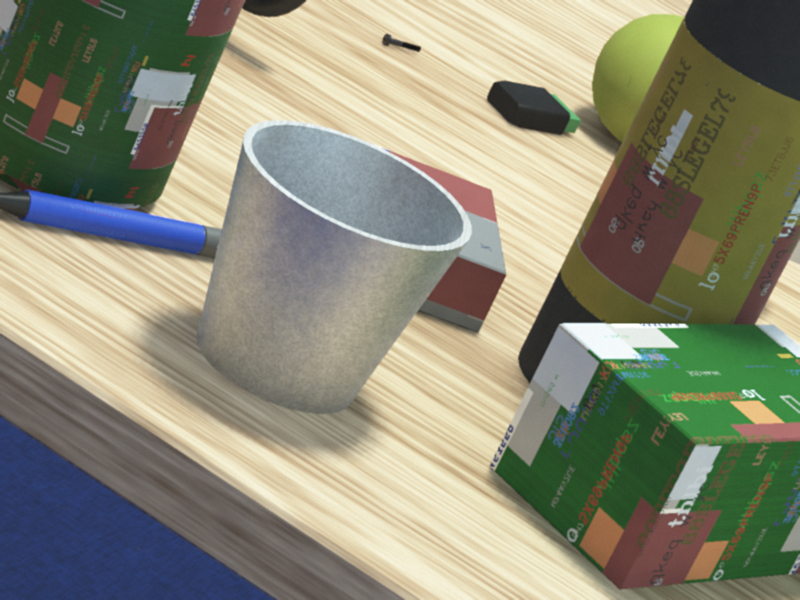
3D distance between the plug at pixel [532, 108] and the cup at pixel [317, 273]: 40.4 cm
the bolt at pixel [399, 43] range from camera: 147.3 cm
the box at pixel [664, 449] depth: 105.9 cm
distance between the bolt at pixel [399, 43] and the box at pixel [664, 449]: 45.7 cm
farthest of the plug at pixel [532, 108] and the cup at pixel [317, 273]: the plug
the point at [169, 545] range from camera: 247.6 cm
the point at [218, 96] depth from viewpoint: 132.6 cm
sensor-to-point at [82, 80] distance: 113.3 cm
